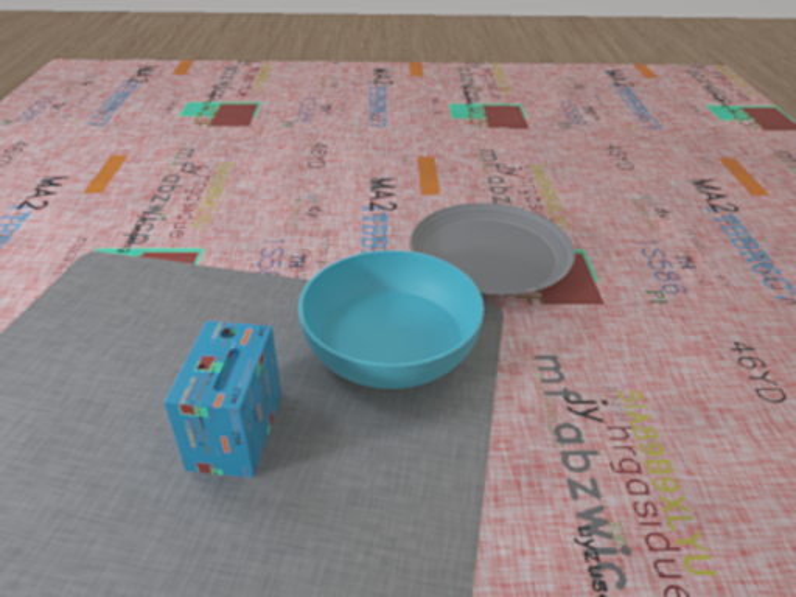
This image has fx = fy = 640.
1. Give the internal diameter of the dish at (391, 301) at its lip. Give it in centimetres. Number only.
14.4
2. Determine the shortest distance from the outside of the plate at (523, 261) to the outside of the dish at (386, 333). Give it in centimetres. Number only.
0.9
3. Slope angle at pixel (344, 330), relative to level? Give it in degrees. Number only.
0
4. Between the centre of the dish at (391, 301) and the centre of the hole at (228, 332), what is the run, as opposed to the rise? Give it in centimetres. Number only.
13.3
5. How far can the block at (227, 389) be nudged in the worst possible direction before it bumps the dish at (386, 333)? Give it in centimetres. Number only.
3.0
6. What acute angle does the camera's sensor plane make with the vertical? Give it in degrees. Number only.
39
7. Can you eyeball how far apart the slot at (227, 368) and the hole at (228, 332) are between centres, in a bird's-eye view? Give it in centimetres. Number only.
3.6
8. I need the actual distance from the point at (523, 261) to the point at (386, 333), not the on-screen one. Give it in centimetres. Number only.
17.6
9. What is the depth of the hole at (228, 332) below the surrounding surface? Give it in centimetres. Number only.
0.7
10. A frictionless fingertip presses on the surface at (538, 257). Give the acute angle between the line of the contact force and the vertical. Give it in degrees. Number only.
0
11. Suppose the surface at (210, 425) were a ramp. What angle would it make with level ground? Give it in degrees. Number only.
90
